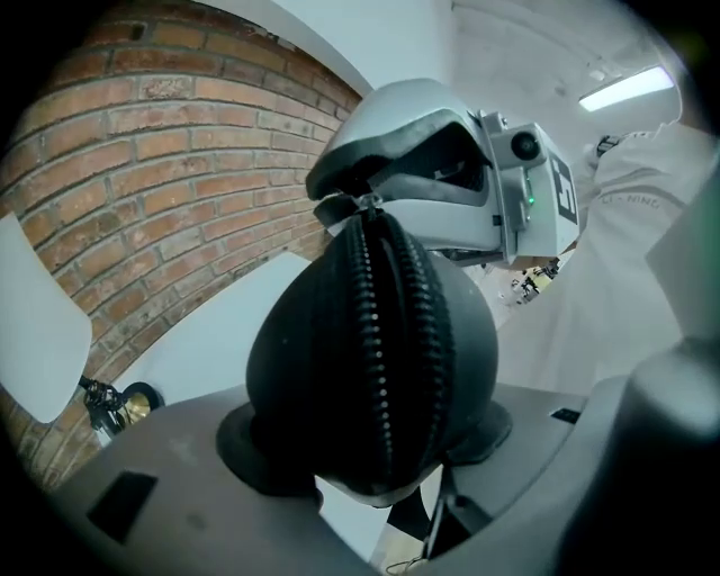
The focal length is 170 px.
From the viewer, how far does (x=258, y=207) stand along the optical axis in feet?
1.513

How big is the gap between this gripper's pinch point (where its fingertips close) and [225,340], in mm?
386

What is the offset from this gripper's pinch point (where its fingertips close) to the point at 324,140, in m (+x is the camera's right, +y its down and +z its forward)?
(-0.162, -0.645, 0.442)

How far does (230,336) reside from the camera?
0.325 meters

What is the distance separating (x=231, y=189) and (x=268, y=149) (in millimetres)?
165

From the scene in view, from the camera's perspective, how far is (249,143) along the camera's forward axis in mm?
318

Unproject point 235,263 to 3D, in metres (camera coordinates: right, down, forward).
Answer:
(-0.411, -0.074, 0.474)

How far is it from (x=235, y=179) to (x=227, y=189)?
0.115 feet

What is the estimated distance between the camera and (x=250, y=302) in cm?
41.7

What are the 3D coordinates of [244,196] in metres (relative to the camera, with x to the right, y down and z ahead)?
(-0.339, -0.260, 0.397)

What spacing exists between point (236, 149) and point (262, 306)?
0.421 metres

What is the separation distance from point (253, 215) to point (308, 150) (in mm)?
321

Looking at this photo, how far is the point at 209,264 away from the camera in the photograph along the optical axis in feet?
1.262

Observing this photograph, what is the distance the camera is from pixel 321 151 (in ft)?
1.877

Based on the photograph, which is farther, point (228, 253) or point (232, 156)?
point (228, 253)

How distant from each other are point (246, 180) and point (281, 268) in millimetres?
300

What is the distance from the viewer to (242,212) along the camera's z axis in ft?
1.365

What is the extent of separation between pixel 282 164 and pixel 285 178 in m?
0.049

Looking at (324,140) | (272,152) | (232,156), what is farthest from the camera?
(324,140)

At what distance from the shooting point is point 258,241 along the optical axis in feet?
1.724

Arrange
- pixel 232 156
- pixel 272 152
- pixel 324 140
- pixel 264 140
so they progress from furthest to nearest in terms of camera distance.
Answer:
pixel 324 140 > pixel 272 152 > pixel 264 140 > pixel 232 156

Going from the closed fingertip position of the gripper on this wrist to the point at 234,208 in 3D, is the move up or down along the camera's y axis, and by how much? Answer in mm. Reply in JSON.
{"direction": "up", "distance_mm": 273}

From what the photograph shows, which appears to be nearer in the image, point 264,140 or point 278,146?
point 264,140

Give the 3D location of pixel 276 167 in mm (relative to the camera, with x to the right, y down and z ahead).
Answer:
(-275, -380, 440)

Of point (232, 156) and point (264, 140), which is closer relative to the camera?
point (232, 156)

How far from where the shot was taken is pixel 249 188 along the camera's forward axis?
1.305ft
